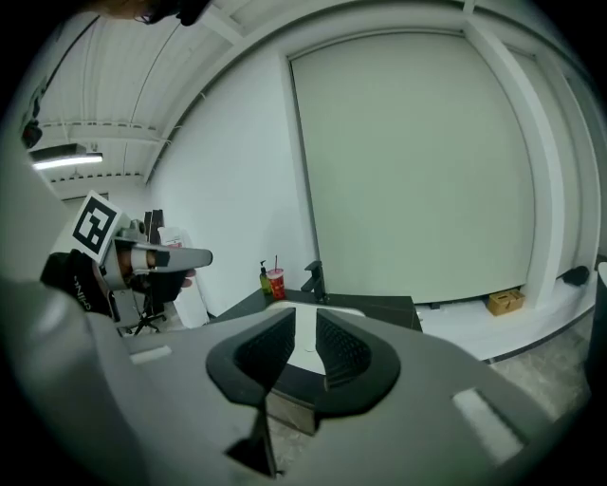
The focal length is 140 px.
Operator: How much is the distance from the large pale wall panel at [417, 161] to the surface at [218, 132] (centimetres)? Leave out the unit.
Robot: 142.3
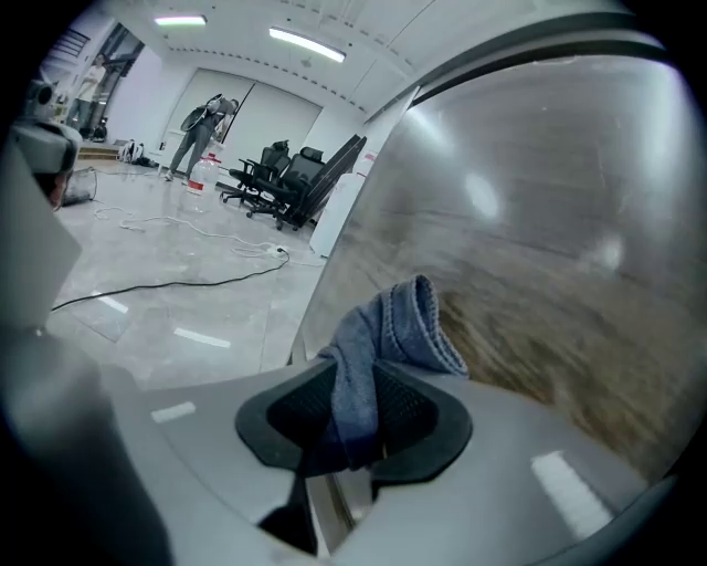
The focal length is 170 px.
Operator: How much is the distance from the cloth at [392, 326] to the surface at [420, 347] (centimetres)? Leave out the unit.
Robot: 2.1
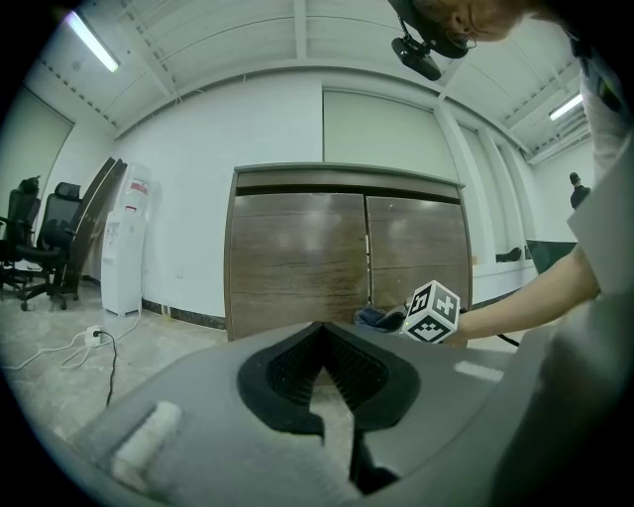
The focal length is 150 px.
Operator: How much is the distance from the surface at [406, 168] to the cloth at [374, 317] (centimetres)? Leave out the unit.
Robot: 135.1
